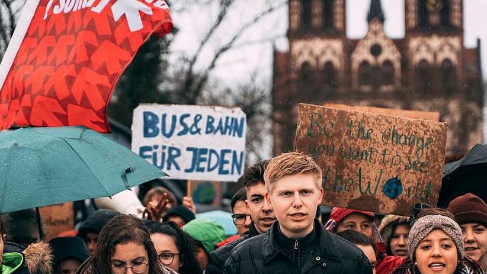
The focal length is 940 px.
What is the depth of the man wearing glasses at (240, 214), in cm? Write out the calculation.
Endpoints: (243, 187), (237, 239)
True size ≈ 30.9 cm
Size in the image = √((243 − 237)² + (239 − 187)²) = 52 px
Depth = focal length × true size ÷ size in the image = 940 × 30.9 ÷ 52 = 558.6 cm
